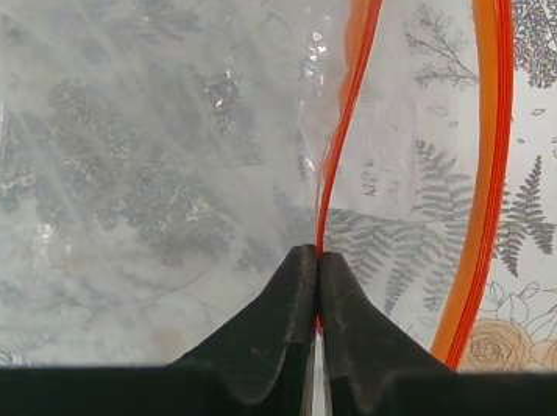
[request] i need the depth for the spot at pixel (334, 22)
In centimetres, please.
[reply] 26.4
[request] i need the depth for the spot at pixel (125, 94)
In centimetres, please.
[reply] 29.7
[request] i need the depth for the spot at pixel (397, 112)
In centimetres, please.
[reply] 27.3
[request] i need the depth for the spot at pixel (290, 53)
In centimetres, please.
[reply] 27.3
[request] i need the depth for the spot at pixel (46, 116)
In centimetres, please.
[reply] 31.0
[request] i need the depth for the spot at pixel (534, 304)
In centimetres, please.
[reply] 29.2
